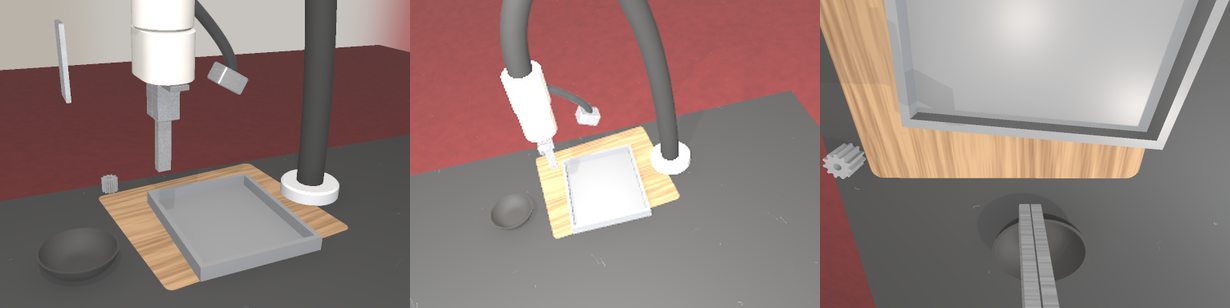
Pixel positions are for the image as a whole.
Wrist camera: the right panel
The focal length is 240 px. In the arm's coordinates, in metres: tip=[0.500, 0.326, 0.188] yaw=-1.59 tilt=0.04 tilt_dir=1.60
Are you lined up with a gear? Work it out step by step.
Gear: pixel (844, 160)
Where the gripper would land: (1025, 135)
Gap right in the picture ≈ -0.151 m
Gap up in the picture ≈ -0.014 m
Picture right, in the arm's axes = (cos(yaw), sin(yaw)) = (cos(-1.59), sin(-1.59)) = (-0.019, -1.000)
Picture up, in the arm's axes = (-sin(yaw), cos(yaw)) = (1.000, -0.019)
Move = gap right · picture right + gap up · picture up = -0.151 · (-0.019, -1.000) + (-0.014) · (1.000, -0.019) = (-0.011, 0.151) m
Target = tip + move = (0.500, 0.326) + (-0.011, 0.151) = (0.489, 0.477) m
Distance to move = √((-0.011)² + 0.151²) = 0.151 m
Lined up (within 0.02 m)? 0.151 ≥ 0.02, so no
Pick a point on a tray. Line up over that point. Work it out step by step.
Tray: pixel (1049, 66)
Where the gripper would land: (1025, 135)
Gap right in the picture ≈ 0.016 m
Gap up in the picture ≈ 0.056 m
Picture right, in the arm's axes = (cos(yaw), sin(yaw)) = (cos(-1.59), sin(-1.59)) = (-0.019, -1.000)
Picture up, in the arm's axes = (-sin(yaw), cos(yaw)) = (1.000, -0.019)
Move = gap right · picture right + gap up · picture up = 0.016 · (-0.019, -1.000) + 0.056 · (1.000, -0.019) = (0.056, -0.017) m
Target = tip + move = (0.500, 0.326) + (0.056, -0.017) = (0.556, 0.309) m
Distance to move = √(0.056² + (-0.017)²) = 0.059 m
Already lined up (within 0.02 m)? 0.059 ≥ 0.02, so no
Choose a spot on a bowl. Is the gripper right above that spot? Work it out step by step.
Bowl: pixel (1059, 244)
Where the gripper would land: (1025, 135)
Gap right in the picture ≈ 0.040 m
Gap up in the picture ≈ -0.126 m
Picture right, in the arm's axes = (cos(yaw), sin(yaw)) = (cos(-1.59), sin(-1.59)) = (-0.019, -1.000)
Picture up, in the arm's axes = (-sin(yaw), cos(yaw)) = (1.000, -0.019)
Move = gap right · picture right + gap up · picture up = 0.040 · (-0.019, -1.000) + (-0.126) · (1.000, -0.019) = (-0.127, -0.038) m
Target = tip + move = (0.500, 0.326) + (-0.127, -0.038) = (0.373, 0.288) m
Distance to move = √((-0.127)² + (-0.038)²) = 0.133 m
Lined up (within 0.02 m)? 0.133 ≥ 0.02, so no
